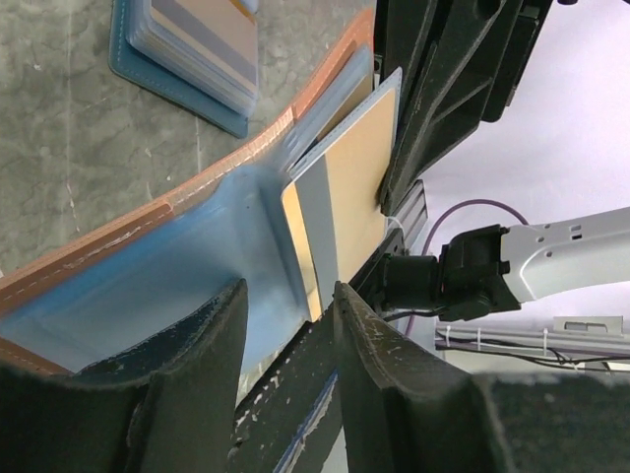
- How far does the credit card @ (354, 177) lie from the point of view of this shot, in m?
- 0.144 metres
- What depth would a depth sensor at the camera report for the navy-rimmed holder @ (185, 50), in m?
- 0.212 metres
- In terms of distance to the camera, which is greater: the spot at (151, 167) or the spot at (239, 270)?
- The spot at (151, 167)
